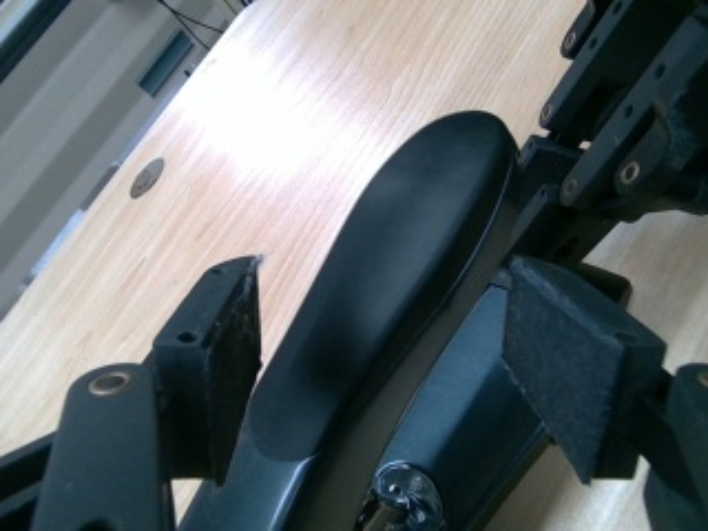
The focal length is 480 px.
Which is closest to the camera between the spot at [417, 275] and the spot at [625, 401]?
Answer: the spot at [625, 401]
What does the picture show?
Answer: A robot gripper's two dark fingers are on either side of a black and dark blue-grey stapler over a light wood desk, with another dark mechanical arm part at the upper right.
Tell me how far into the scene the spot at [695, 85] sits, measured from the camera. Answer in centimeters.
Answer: 9.6cm
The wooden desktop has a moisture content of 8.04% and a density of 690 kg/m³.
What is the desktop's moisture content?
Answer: The desktop's moisture content is 8.04%.
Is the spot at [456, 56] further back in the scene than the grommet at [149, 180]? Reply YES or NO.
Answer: NO
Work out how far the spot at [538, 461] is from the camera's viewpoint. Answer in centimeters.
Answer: 16.6cm
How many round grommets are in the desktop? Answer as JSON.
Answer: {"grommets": 1}
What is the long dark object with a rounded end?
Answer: A stapler
